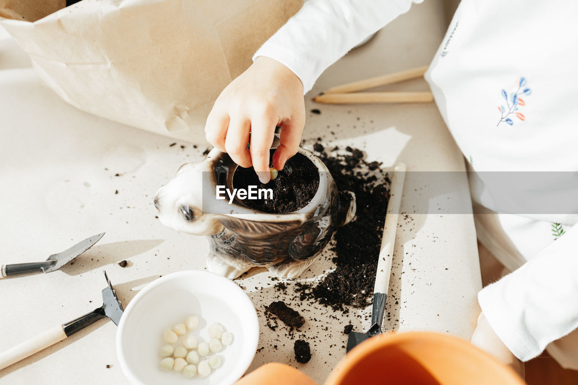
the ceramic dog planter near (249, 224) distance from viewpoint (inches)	15.9
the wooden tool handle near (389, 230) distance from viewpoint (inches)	19.1
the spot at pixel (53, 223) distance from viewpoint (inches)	19.9
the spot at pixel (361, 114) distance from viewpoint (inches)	23.3
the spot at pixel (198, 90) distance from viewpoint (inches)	19.7
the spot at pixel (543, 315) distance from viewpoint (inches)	16.1
